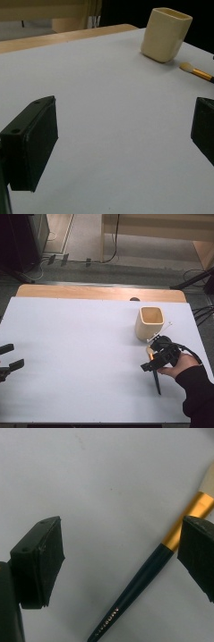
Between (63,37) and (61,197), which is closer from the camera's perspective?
(61,197)

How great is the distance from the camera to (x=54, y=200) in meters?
0.188

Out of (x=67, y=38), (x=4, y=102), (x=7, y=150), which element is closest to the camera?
(x=7, y=150)

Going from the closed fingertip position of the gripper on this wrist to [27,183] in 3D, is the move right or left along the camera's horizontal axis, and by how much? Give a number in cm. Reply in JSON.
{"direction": "left", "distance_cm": 3.8}

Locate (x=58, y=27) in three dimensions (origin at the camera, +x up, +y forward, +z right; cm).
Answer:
(95.4, 230.0, -58.1)

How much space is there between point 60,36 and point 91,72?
23.8cm

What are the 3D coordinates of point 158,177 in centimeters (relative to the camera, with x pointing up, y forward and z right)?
(-8.5, 23.2, 6.1)

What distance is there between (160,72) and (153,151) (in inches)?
9.44

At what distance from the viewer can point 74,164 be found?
22.4cm

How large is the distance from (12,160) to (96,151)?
18.4 cm

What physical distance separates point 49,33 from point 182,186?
7.790 feet

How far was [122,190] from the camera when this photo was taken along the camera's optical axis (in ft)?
0.690

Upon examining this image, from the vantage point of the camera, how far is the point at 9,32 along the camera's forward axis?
2.083 metres

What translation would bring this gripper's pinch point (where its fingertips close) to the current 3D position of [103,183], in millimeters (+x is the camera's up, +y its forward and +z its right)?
(-82, 101, -12)

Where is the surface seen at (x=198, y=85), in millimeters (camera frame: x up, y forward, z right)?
(49, 438, 207)

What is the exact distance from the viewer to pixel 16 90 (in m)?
0.307

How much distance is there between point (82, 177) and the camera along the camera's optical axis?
8.41 inches

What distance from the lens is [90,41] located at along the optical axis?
51.5cm

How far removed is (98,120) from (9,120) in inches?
4.83

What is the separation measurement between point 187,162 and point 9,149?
24.7 centimetres

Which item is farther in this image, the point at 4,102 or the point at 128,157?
the point at 4,102

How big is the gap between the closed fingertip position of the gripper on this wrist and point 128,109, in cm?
21.4

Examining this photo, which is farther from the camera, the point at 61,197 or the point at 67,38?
the point at 67,38

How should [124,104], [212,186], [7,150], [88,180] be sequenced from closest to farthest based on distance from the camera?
[7,150]
[88,180]
[212,186]
[124,104]

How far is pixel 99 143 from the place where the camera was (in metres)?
0.255

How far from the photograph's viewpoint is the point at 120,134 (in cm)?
27.7

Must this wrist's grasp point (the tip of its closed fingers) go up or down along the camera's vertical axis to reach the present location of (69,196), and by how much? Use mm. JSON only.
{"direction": "down", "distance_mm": 88}
